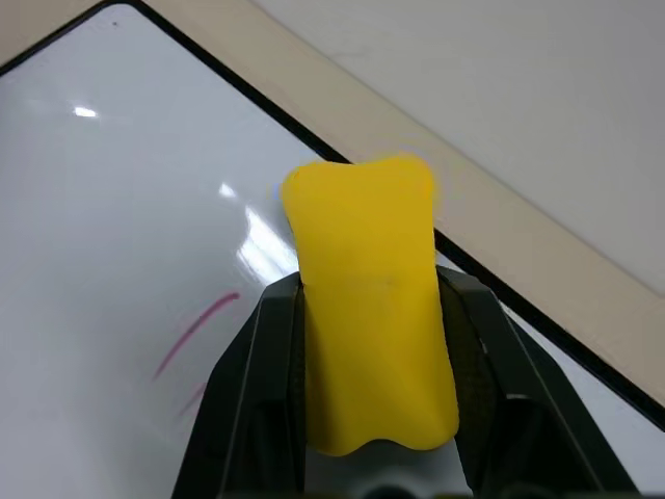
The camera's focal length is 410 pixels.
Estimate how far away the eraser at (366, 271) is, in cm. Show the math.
Physical span ≈ 6.0 cm
Edge pixels: (355, 165), (384, 439)
Span in pixels = √((384 - 355)² + (439 - 165)²) = 276 px
Depth = focal length × physical span / span in pixels = 410 × 6.0 / 276 = 8.9 cm
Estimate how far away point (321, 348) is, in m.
0.085
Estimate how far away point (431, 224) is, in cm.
9.2
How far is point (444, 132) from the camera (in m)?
0.128
